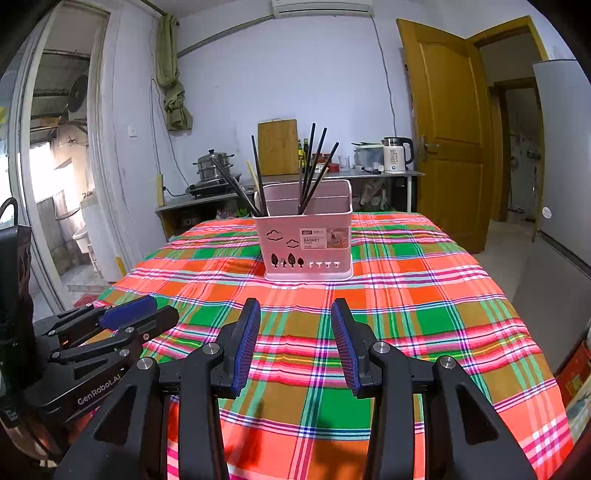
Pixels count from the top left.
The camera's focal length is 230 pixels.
What's the depth to pixel 448,172? (in cm)
Answer: 133 cm.
distance camera pixel 460,243
(in cm)
Answer: 156 cm.
Relative to the camera, is pixel 384,353 nearer than pixel 208,83?
Answer: Yes.
Say whether pixel 266,180 is located less than 300 cm from the camera that shot this.
Answer: Yes.
